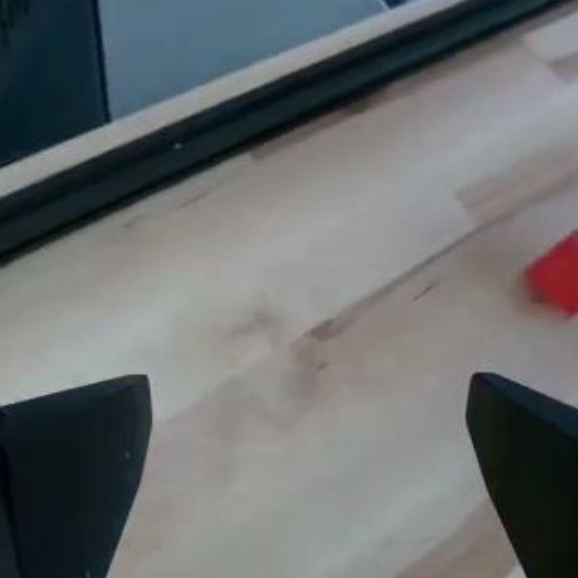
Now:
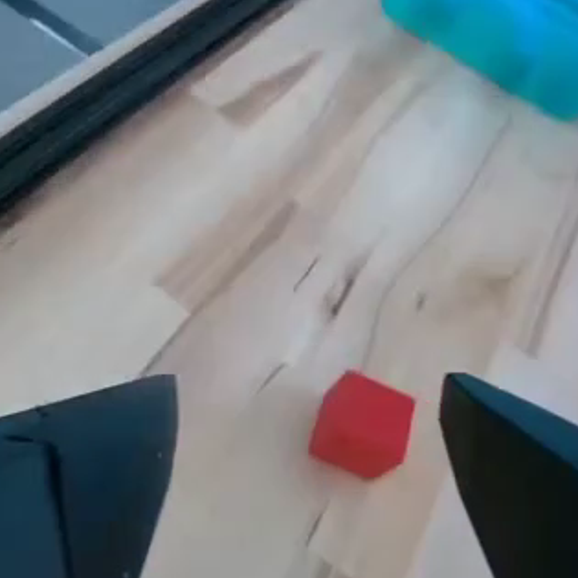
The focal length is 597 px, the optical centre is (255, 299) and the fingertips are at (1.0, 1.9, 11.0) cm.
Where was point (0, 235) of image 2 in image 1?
[350, 117]
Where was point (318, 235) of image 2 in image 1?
out of view
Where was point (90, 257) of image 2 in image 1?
[410, 157]
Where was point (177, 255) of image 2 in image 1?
[480, 177]
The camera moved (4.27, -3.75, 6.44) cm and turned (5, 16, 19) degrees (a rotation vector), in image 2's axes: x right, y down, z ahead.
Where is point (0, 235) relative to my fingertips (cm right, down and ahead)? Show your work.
Match in image 1: (350, 117)
Lens distortion: small
With the camera's turn undone = (350, 117) rotated by (-5, -16, -19) degrees = (130, 178)
Shift in x = 130 − 0 = 130 px
Pixels from centre = 130 − 255 = -125 px
Depth = (focal length × move right − pixels from centre × move ahead) / shift = (597 × 4.27 − (-125) × 6.44) / 130 = (2549.19 − (-805)) / 130 = 3354.19 / 130 = 25.8 cm
Right of the camera = (x − centre x) × depth / focal length = (0 − 255) × 25.8 / 597 = -11.0 cm
Down from the camera = (y − centre y) × depth / focal length = (235 − 299) × 25.8 / 597 = -2.8 cm
From the fingertips = (right, down, depth) − fingertips = (-11.0, -2.8, 25.8) − (1.0, 1.9, 11.0) = (-12.0, -4.7, 14.8) cm
Between the fingers? no
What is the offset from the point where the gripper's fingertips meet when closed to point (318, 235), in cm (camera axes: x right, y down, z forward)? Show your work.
Match in image 1: out of view, so can't triangulate
Depth by eye ≈ 31.3 cm
Right of the camera = (x − centre x) × depth / focal length = (318 − 255) × 31.3 / 597 = 3.3 cm
Down from the camera = (y − centre y) × depth / focal length = (235 − 299) × 31.3 / 597 = -3.4 cm
From the fingertips = (right, down, depth) − fingertips = (3.3, -3.4, 31.3) − (1.0, 1.9, 11.0) = (2.3, -5.3, 20.3) cm
Between the fingers? no
